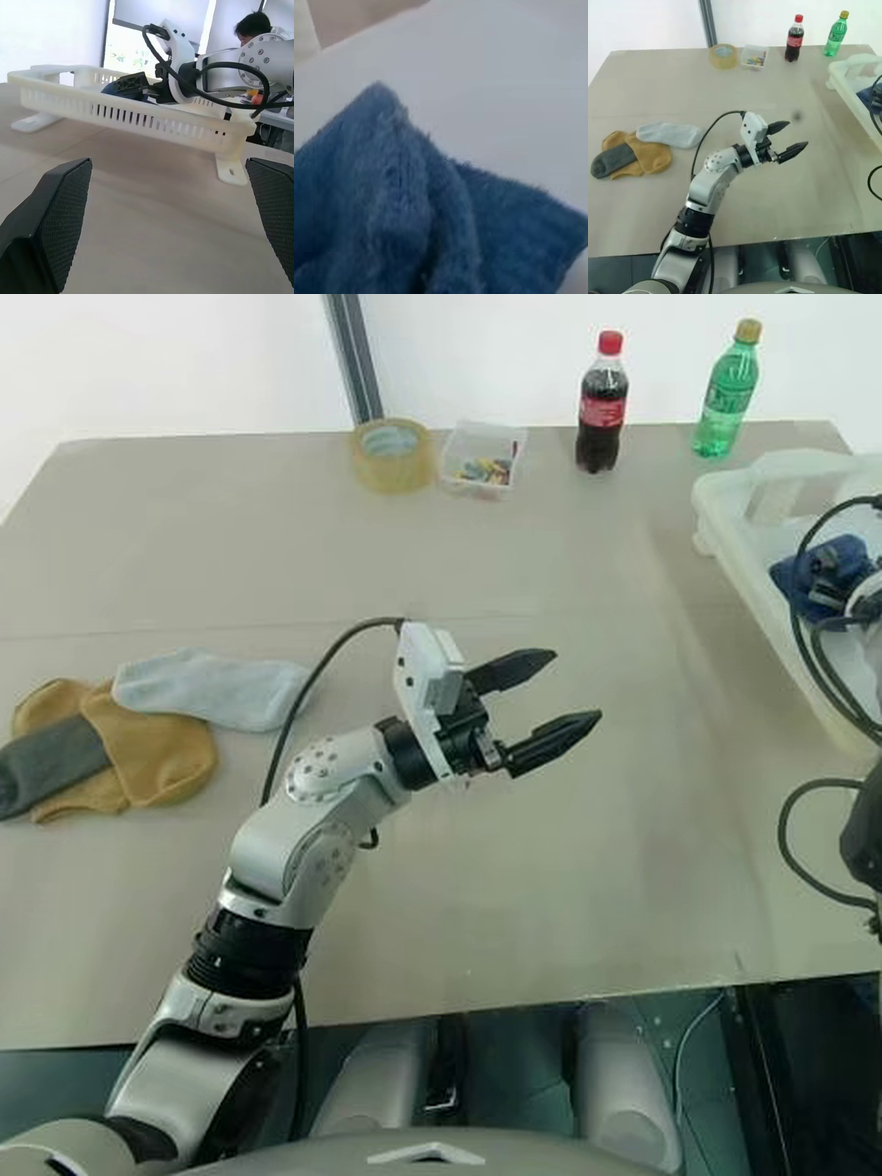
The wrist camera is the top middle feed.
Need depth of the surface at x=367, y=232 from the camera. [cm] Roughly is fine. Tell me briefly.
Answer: 8cm.
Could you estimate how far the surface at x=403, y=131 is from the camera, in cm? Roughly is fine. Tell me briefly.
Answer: Around 10cm.
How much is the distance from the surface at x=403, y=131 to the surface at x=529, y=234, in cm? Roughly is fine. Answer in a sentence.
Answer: That's roughly 3cm.
